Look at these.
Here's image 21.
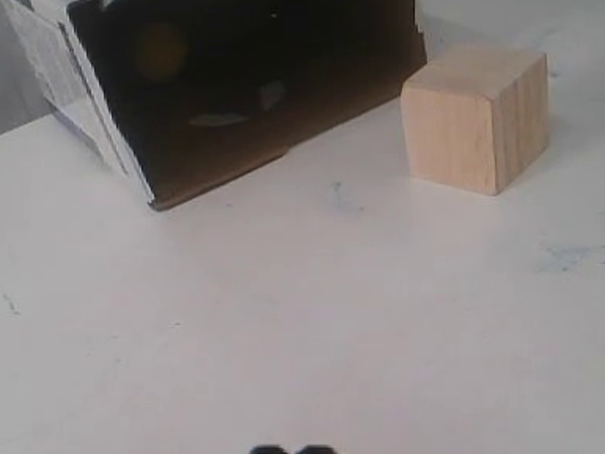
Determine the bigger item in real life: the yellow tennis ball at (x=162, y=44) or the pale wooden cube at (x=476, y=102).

the pale wooden cube

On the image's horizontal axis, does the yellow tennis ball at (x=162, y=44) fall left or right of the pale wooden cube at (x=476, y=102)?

left

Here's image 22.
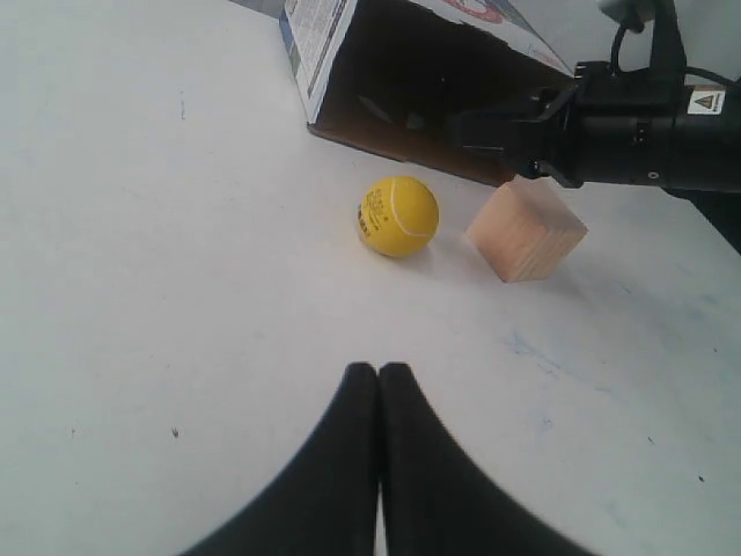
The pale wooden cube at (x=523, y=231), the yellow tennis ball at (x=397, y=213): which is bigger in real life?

the pale wooden cube

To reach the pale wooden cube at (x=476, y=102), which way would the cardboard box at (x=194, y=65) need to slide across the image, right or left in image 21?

right

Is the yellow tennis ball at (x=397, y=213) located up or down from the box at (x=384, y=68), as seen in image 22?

down

